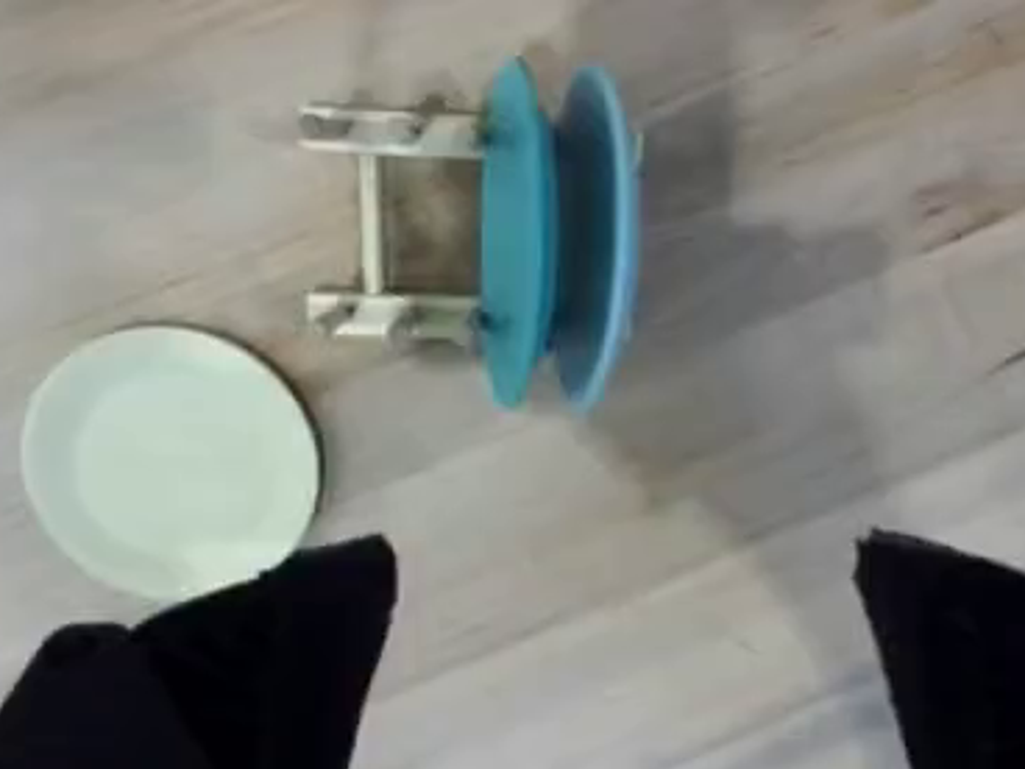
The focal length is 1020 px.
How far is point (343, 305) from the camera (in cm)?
39.2
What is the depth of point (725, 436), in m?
0.439
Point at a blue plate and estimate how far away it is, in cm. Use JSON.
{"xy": [522, 235], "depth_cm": 32.1}
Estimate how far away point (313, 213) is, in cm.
39.5
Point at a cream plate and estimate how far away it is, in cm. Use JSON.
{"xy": [168, 430], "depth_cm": 41.2}
